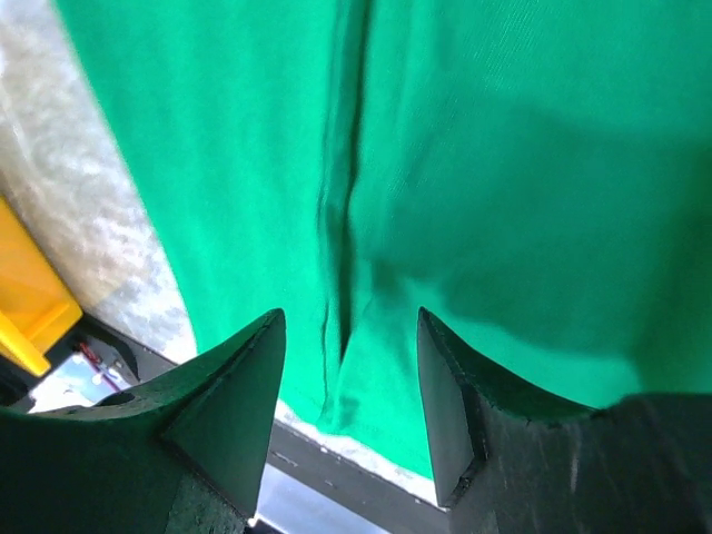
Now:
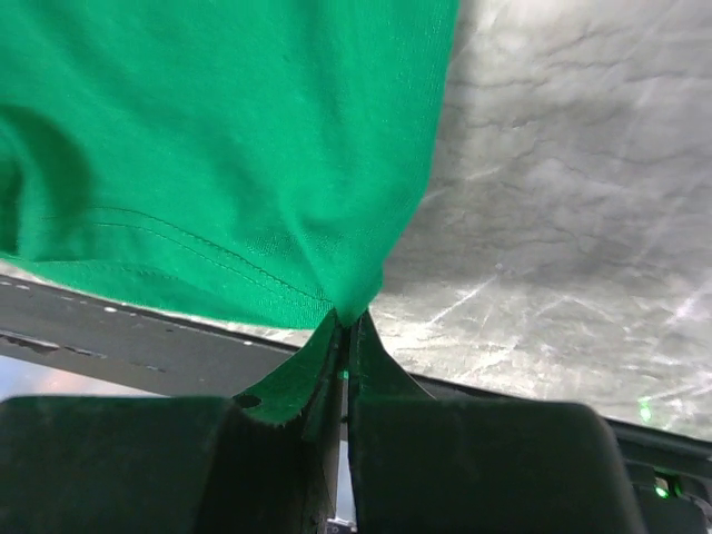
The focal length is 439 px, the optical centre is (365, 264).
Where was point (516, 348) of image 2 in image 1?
out of view
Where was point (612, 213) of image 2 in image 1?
out of view
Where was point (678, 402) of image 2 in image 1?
out of view
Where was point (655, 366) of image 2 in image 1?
out of view
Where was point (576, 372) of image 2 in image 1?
out of view
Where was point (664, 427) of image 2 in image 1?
out of view
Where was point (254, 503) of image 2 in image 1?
on the gripper
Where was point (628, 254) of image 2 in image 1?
out of view
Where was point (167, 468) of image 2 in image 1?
on the gripper
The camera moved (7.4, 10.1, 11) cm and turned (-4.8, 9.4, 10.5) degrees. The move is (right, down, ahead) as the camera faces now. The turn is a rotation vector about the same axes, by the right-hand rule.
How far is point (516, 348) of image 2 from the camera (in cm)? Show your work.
Match in image 1: out of view, so can't triangulate
Estimated depth ≈ 17.8 cm
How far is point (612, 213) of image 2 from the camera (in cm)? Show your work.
Match in image 1: out of view, so can't triangulate
Estimated depth ≈ 11.7 cm
